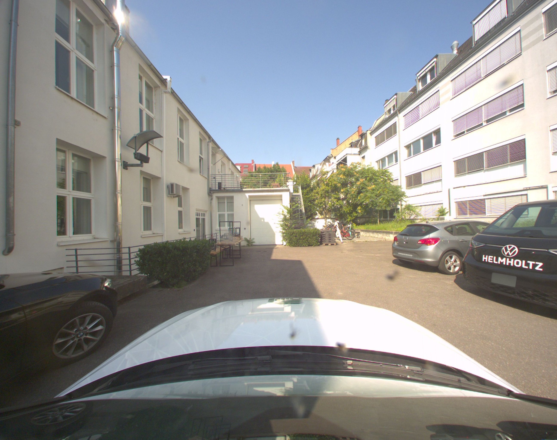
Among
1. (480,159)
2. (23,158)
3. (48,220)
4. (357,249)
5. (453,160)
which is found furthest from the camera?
(453,160)

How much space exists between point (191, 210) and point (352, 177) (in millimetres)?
16097

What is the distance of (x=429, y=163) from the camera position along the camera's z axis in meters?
18.1

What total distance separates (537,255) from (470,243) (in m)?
1.13

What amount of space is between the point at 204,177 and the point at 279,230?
21.2 feet

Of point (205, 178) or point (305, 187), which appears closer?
point (205, 178)

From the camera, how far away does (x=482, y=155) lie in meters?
13.9

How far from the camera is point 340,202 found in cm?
2084

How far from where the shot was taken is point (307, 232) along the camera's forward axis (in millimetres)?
12929

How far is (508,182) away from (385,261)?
11299mm

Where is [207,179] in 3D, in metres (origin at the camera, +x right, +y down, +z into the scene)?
(-5.27, -2.75, 14.63)

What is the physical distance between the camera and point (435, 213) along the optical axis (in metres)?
17.8

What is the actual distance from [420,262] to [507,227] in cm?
218

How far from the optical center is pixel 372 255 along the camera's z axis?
30.0 ft

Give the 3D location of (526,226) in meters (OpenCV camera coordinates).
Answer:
(4.54, 0.14, 3.88)

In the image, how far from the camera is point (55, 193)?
187 inches

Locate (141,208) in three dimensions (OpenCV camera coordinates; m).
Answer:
(-5.25, -0.36, 7.75)

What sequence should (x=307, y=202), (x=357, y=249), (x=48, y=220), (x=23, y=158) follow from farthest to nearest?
(x=307, y=202), (x=357, y=249), (x=48, y=220), (x=23, y=158)

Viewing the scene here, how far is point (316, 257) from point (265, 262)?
2319mm

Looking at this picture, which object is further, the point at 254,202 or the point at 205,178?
the point at 254,202

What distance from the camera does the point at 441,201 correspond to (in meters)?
17.0

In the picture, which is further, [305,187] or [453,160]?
[305,187]

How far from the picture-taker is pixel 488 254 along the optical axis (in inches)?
155
